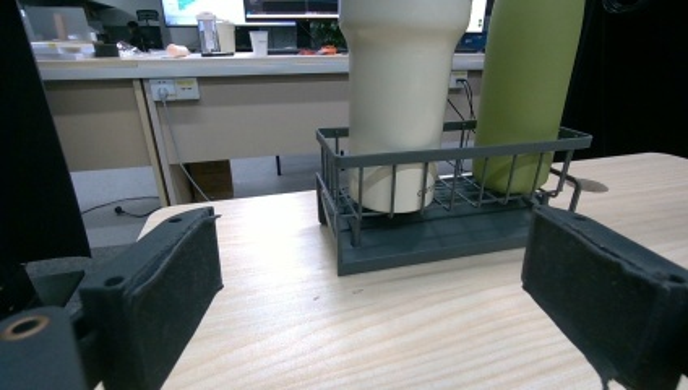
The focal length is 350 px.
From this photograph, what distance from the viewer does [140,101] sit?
4.427 feet

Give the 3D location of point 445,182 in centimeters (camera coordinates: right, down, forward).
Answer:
(10.9, -1.3, 37.8)

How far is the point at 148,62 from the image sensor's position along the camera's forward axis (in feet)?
4.285

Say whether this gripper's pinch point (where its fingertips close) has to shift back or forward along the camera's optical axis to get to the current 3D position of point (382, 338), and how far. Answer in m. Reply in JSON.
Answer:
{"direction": "forward", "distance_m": 0.121}

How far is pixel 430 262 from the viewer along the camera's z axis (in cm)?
31.3

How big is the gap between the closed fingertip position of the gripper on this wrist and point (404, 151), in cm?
16.0

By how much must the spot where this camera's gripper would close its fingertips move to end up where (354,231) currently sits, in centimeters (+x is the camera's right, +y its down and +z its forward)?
(-0.1, 2.4, 19.0)

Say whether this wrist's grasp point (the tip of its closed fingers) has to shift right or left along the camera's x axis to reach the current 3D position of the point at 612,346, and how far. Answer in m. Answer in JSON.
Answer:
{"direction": "right", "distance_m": 0.042}

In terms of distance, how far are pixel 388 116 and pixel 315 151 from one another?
1.390 metres

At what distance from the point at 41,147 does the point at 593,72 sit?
183.6 centimetres

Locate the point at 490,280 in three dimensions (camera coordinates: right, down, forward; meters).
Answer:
(0.121, 0.070, 0.290)

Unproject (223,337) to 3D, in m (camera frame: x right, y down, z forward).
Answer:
(-0.081, 0.095, 0.235)

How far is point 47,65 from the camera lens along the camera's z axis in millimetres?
1223

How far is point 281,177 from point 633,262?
2243 mm

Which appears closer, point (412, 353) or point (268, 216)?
point (412, 353)

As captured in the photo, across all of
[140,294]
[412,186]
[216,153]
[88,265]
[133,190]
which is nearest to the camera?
[140,294]

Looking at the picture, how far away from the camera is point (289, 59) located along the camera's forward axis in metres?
1.424

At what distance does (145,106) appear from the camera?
1361 mm

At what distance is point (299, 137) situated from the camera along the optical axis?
1.586m

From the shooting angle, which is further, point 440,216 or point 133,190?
point 133,190

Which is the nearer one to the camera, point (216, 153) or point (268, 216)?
point (268, 216)

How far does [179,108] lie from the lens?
1408 mm

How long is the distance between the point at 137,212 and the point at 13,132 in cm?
89.2

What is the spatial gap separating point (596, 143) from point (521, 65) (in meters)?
1.351

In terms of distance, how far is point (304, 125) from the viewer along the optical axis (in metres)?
1.567

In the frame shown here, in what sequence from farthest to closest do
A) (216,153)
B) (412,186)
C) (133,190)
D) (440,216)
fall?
1. (133,190)
2. (216,153)
3. (440,216)
4. (412,186)

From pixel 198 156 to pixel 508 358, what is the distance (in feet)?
4.940
